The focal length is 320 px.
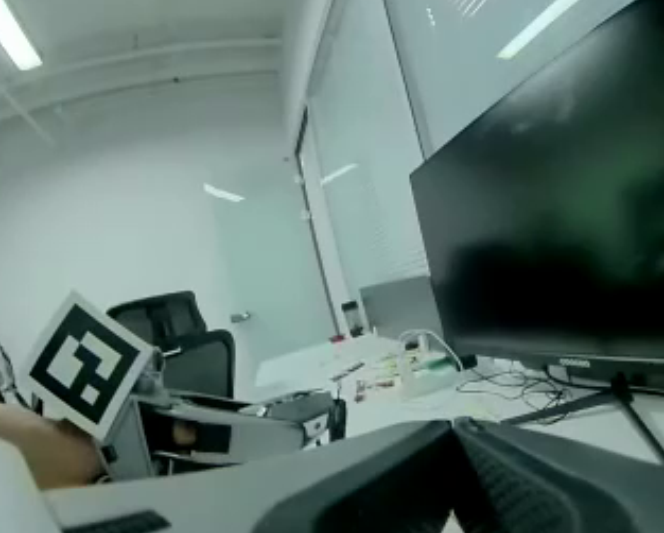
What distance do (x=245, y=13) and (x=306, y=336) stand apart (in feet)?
9.740

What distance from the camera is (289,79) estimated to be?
261.9cm

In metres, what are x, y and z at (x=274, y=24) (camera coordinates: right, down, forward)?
(-0.698, -2.278, 2.806)

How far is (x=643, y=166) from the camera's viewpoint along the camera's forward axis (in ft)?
0.608

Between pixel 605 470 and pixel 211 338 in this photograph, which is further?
pixel 211 338

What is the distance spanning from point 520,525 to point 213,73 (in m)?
3.737

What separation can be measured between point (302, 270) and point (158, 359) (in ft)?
9.004

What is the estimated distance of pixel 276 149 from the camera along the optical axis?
306.2 centimetres

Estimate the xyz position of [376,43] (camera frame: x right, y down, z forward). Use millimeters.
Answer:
(108, -785, 1011)

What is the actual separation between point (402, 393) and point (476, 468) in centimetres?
64.0

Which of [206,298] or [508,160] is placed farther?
[206,298]

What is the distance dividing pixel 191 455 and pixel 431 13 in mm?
957

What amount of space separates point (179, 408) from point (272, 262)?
2.806 metres

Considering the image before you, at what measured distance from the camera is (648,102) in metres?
0.168

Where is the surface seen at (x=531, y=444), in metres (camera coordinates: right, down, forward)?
(0.051, 0.051, 0.070)

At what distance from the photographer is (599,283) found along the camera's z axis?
25.2 centimetres

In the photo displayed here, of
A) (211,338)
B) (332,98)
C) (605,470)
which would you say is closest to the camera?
(605,470)

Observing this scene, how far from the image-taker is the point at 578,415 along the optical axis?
340mm

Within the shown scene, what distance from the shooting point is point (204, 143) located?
3029 mm

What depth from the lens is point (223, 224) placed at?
9.768ft

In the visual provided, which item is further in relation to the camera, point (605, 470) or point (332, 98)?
point (332, 98)

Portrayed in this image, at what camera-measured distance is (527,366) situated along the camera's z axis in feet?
1.780

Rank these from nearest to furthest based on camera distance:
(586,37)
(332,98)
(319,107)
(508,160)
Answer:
(586,37)
(508,160)
(332,98)
(319,107)
